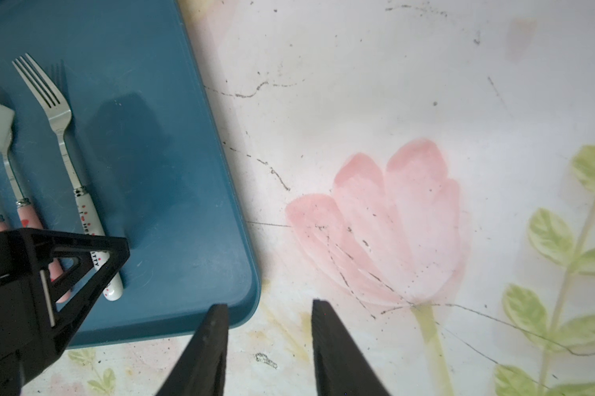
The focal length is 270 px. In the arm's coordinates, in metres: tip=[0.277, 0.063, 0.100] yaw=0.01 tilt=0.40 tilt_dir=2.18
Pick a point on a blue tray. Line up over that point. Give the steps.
Blue tray: pixel (84, 8)
Going straight down, the gripper lands at: (298, 229)
Gap right in the image ~ -0.155 m
Gap up in the image ~ 0.141 m
Image right, in the arm's axes = (cos(yaw), sin(yaw)) = (cos(0.01), sin(0.01)) = (1.000, 0.010)
Image up, in the arm's axes = (-sin(yaw), cos(yaw)) = (-0.010, 1.000)
Move = gap right * image right + gap up * image up = -0.155 * (1.000, 0.010) + 0.141 * (-0.010, 1.000) = (-0.156, 0.139) m
Target = tip + move = (0.277, 0.063) + (-0.156, 0.139) = (0.121, 0.202) m
Distance to move = sqrt((-0.156)**2 + 0.139**2) = 0.209 m
Lined up before the move (within 0.02 m)? 0.209 >= 0.02, so no
